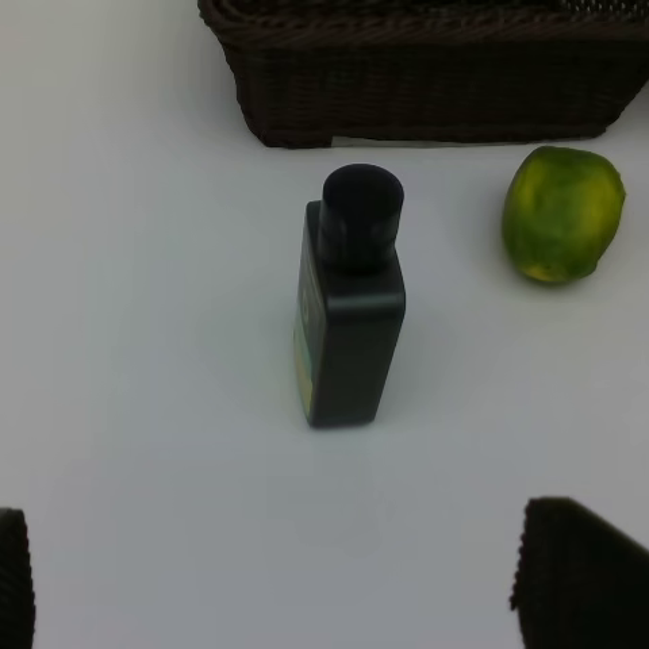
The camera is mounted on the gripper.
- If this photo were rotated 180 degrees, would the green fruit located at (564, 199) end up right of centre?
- no
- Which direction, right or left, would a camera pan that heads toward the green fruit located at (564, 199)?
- right
